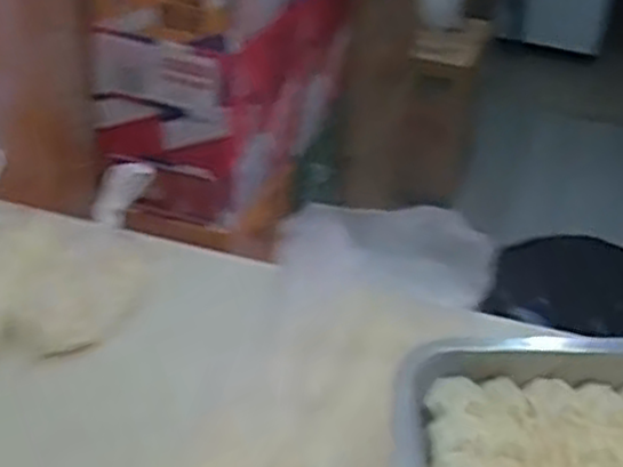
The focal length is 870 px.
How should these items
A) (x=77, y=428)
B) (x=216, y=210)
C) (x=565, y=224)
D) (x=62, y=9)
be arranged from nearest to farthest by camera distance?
(x=77, y=428)
(x=62, y=9)
(x=216, y=210)
(x=565, y=224)

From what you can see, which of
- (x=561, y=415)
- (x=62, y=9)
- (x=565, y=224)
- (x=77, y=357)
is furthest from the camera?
(x=565, y=224)

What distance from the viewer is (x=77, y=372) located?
0.771 m

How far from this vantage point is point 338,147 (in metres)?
1.842

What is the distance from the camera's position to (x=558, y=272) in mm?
1243

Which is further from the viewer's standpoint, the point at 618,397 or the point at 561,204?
the point at 561,204

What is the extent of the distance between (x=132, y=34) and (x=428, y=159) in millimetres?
1172

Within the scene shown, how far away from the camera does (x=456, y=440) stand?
1.738 feet

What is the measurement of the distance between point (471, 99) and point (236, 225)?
1.176m

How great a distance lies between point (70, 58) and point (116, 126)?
0.364 ft

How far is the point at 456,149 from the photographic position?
231.7cm

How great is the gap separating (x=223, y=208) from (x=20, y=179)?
295 millimetres

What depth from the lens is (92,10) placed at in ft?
3.992

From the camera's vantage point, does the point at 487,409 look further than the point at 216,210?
No

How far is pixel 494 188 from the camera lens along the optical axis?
2.396 m

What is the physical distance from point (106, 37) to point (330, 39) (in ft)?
1.679

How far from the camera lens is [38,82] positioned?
1185 millimetres

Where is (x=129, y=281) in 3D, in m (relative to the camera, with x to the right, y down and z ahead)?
(-0.180, 0.048, 0.871)

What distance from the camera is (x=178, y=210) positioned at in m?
1.345

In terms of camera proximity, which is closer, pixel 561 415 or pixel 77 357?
pixel 561 415

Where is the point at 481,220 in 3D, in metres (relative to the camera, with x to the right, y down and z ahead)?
(0.474, -0.035, 2.383)

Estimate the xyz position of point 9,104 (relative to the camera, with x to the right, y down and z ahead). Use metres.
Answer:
(-0.383, -0.164, 1.134)

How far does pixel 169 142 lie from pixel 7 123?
0.752 ft
